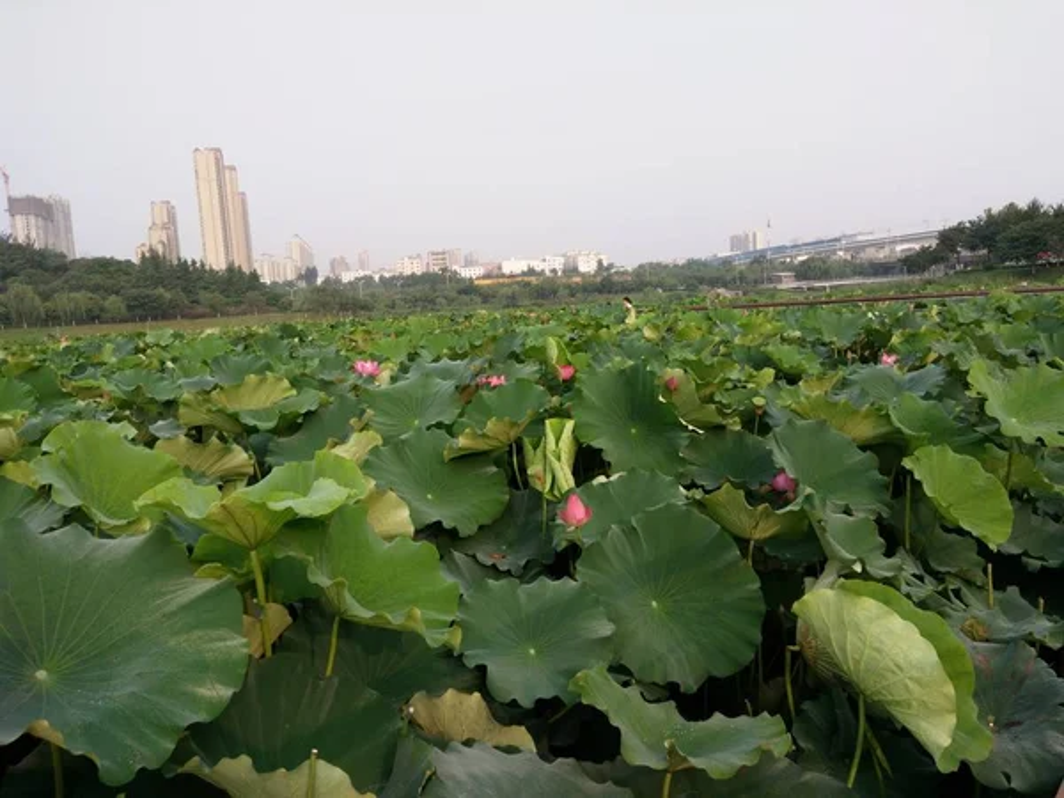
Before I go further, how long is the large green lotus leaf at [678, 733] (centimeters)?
At its longest, the large green lotus leaf at [678, 733] measures roughly 47 centimetres.
